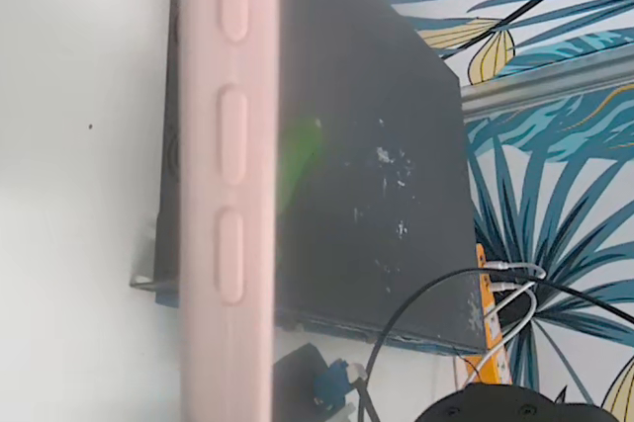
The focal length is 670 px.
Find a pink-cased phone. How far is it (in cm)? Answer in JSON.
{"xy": [236, 225], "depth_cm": 7.5}
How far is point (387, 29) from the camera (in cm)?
61.0
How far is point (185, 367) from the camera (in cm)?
7.8
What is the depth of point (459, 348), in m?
0.609
